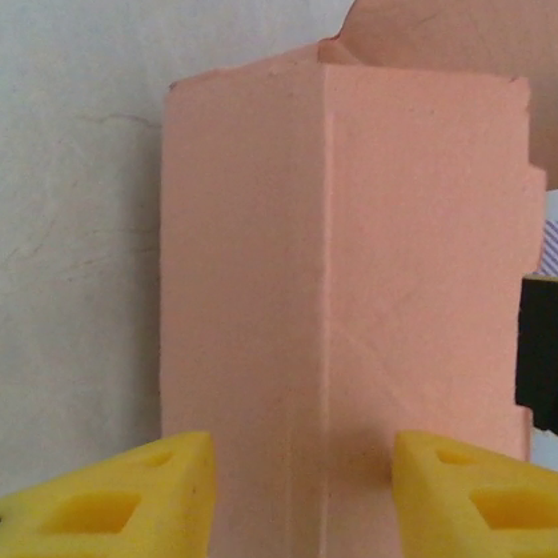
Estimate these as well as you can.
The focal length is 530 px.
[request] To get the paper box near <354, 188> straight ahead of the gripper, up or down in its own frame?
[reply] up
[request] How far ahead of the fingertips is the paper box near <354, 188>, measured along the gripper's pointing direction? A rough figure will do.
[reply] approximately 2 centimeters
